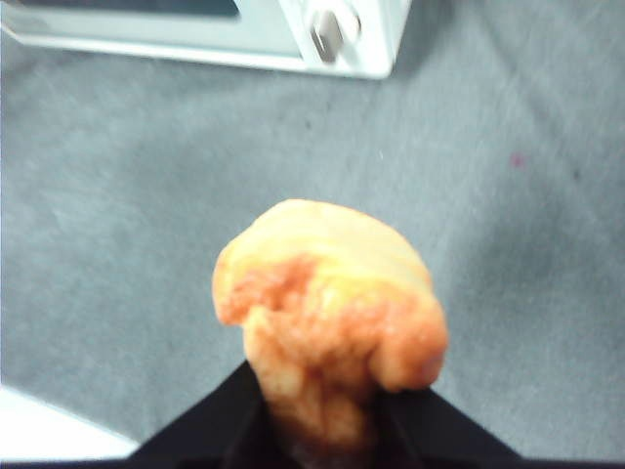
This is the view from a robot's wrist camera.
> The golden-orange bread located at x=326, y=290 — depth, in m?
0.079 meters
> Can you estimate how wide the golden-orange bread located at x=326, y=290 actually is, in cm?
4.1 centimeters
